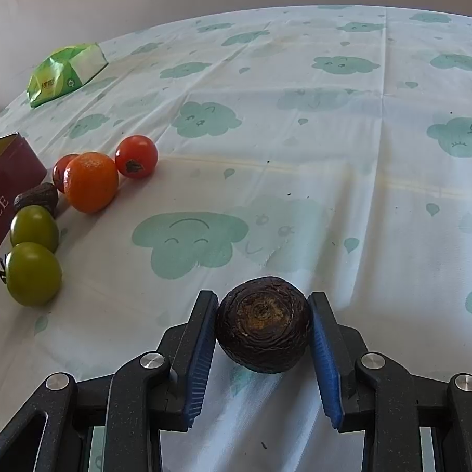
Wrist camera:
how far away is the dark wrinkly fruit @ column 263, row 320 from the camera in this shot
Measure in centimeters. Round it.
~11 centimeters.

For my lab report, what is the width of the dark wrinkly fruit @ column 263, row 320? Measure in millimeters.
~35 millimeters.

